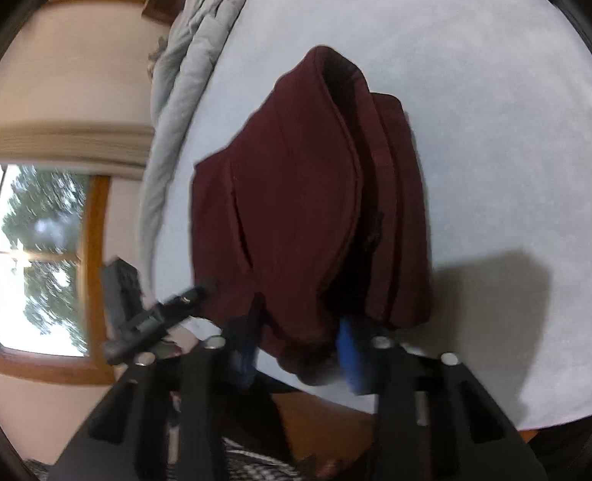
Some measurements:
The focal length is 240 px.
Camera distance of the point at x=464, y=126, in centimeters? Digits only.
11.3
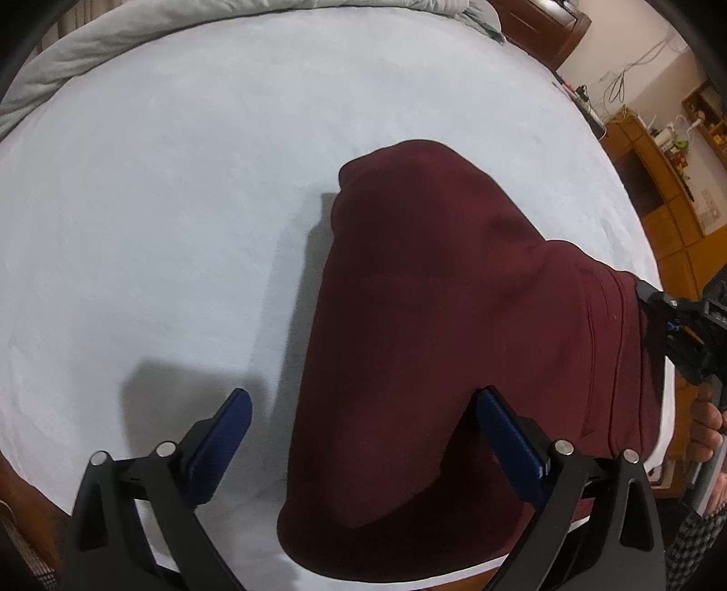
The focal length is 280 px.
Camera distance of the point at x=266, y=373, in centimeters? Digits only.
13.6
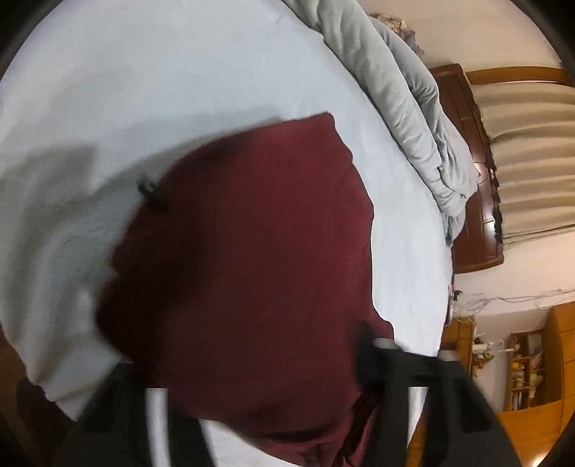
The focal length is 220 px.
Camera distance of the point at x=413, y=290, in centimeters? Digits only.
49.1
